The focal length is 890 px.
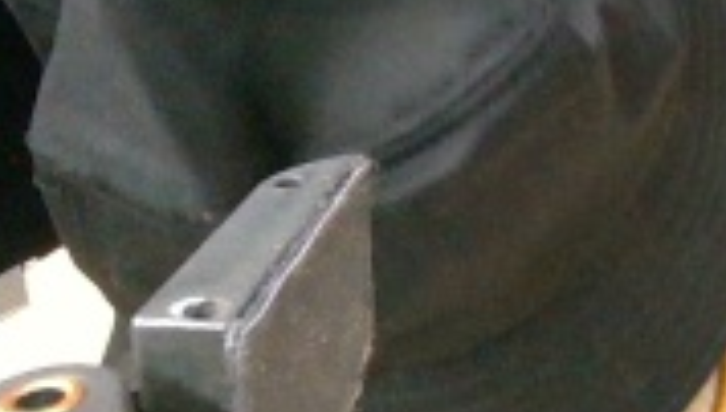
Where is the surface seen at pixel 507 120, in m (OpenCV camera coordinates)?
(0.033, -0.019, 0.198)

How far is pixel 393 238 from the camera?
212 millimetres

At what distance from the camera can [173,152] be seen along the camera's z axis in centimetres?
20.3

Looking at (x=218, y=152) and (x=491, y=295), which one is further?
(x=491, y=295)

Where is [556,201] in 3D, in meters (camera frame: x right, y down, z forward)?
(0.049, -0.001, 0.221)

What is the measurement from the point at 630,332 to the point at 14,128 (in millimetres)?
1036

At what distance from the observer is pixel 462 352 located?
10.17 inches

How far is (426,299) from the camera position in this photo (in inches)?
8.92

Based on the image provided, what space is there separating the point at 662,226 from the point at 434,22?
11.1cm

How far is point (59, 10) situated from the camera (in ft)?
0.73

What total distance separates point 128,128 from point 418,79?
0.205ft

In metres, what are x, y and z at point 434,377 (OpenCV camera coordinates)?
(0.022, 0.050, 0.264)

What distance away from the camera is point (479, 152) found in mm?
201

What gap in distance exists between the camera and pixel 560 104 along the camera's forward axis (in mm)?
200

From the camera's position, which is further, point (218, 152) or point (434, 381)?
point (434, 381)

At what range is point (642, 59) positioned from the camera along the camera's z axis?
8.74 inches

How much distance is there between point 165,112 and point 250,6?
0.03 metres

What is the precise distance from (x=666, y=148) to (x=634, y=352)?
6.5 cm

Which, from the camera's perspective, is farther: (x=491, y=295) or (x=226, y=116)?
(x=491, y=295)

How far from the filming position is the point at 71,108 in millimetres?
210

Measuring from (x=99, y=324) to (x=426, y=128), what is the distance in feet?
1.25
